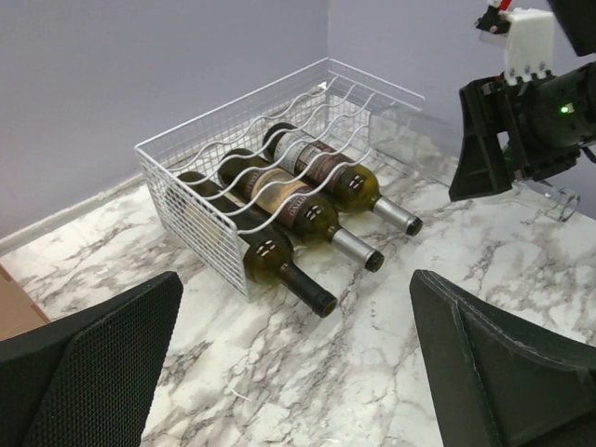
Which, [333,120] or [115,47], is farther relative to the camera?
[333,120]

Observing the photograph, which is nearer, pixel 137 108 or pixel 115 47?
pixel 115 47

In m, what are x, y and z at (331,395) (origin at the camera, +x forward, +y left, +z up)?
(0.440, -0.037, -0.189)

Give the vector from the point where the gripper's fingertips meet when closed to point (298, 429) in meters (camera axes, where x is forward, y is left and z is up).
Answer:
(0.267, -0.002, -0.194)

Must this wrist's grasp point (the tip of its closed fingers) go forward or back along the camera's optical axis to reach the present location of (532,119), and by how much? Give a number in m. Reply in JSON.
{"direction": "forward", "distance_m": 0.175}

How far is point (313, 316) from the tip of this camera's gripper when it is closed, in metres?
0.375

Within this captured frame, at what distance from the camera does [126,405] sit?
0.346 feet

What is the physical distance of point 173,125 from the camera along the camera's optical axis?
73.1cm

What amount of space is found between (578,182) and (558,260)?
185 millimetres

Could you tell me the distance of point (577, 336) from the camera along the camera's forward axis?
47.9 centimetres

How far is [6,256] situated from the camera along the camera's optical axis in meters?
0.593

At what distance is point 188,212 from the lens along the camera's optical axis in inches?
19.88

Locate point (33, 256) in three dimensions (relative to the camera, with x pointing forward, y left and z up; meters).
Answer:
(0.592, 0.381, -0.048)

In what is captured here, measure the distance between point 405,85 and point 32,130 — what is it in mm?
652

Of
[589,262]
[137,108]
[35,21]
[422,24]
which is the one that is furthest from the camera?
[422,24]

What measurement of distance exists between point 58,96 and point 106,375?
0.603 metres

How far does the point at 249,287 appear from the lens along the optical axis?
54.4cm

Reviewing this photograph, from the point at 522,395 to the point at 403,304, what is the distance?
463 millimetres

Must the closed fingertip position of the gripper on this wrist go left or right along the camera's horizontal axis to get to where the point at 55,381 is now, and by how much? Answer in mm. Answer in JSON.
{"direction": "left", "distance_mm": 44}

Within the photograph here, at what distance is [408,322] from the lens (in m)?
0.500

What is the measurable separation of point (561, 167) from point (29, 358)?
1.314 feet

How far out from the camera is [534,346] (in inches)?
3.02

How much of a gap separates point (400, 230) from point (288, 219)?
6.31 inches

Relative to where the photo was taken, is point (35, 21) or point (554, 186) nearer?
point (35, 21)

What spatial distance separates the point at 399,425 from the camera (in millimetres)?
415

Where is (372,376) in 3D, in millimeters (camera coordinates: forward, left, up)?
(453, -86, -174)

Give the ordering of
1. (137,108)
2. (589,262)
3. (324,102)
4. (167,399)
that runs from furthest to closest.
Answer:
1. (324,102)
2. (137,108)
3. (589,262)
4. (167,399)
